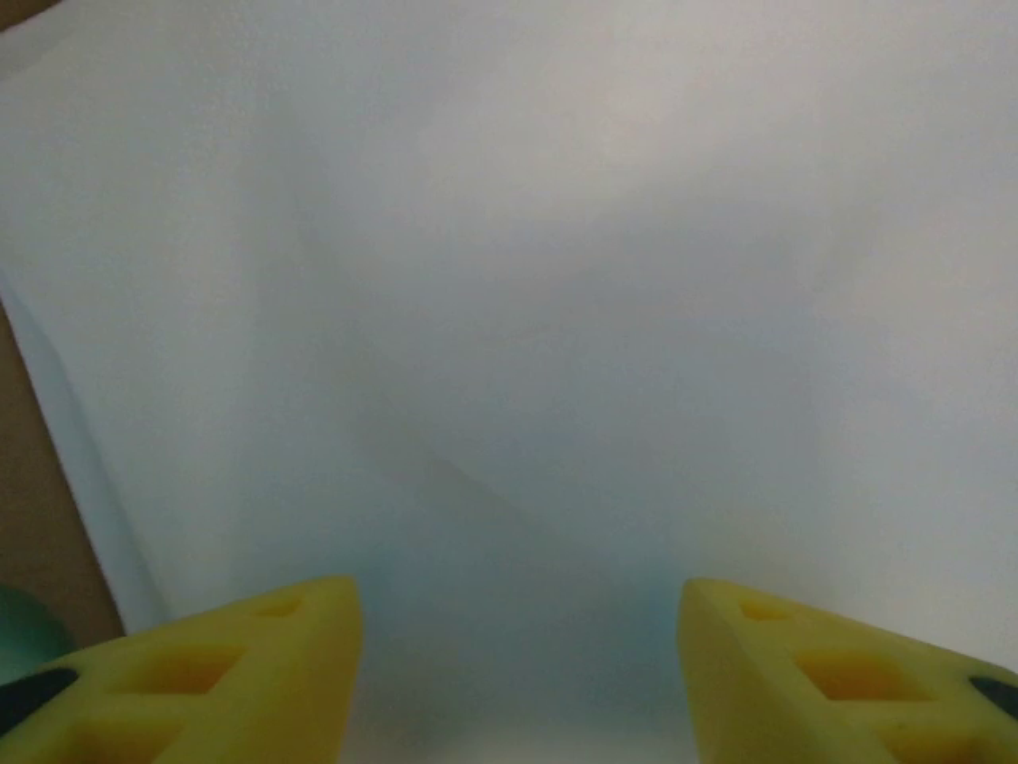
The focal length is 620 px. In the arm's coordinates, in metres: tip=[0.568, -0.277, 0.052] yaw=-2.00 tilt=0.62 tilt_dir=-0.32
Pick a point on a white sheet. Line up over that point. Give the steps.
White sheet: at (525, 314)
Spot straight below the gripper: (520, 600)
Gap right in the image ≈ 0.001 m
Gap up in the image ≈ 0.047 m
Image right, in the arm's axes = (cos(yaw), sin(yaw)) = (cos(-2.00), sin(-2.00)) = (-0.416, -0.909)
Image up, in the arm's axes = (-sin(yaw), cos(yaw)) = (0.909, -0.416)
Move = gap right · image right + gap up · image up = 0.001 · (-0.416, -0.909) + 0.047 · (0.909, -0.416) = (0.042, -0.020) m
Goal = tip + move = (0.568, -0.277) + (0.042, -0.020) = (0.610, -0.297) m
Length of the move = √(0.042² + (-0.020)²) = 0.047 m
Lined up already (within 0.02 m)? 0.047 ≥ 0.02, so no
